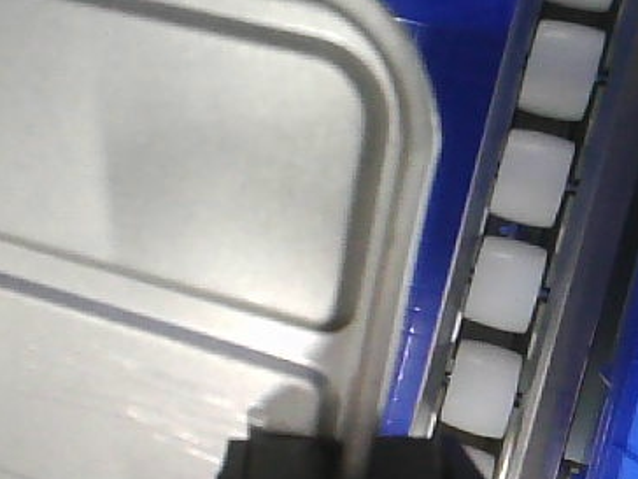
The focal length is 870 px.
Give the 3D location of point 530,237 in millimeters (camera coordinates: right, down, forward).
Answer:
(68, -1, 278)

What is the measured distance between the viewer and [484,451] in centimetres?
28.7

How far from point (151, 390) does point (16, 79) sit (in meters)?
0.051

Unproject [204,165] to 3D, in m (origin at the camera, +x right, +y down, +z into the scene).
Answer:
(-0.017, -0.011, 0.126)

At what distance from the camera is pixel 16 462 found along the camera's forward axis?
14.2cm

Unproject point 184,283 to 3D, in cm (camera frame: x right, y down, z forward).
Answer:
(-2.0, 0.7, 13.0)

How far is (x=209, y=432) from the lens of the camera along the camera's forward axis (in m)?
0.131

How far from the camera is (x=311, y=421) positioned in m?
0.123

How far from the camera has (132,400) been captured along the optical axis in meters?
0.134

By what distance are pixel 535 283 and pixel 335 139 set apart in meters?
0.169

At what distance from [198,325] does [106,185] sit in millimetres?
25

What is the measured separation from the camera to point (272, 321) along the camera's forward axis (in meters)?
0.127

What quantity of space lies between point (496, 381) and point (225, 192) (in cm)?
17.3

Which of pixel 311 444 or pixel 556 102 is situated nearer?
pixel 311 444

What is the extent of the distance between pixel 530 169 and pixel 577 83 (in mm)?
32

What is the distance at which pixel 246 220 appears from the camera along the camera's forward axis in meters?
0.126

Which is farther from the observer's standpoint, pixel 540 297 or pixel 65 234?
pixel 540 297

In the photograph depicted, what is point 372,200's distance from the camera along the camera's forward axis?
0.121 metres

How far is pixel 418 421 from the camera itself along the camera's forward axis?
293 mm

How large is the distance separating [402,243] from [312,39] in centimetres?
3.0

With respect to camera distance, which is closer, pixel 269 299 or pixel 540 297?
pixel 269 299
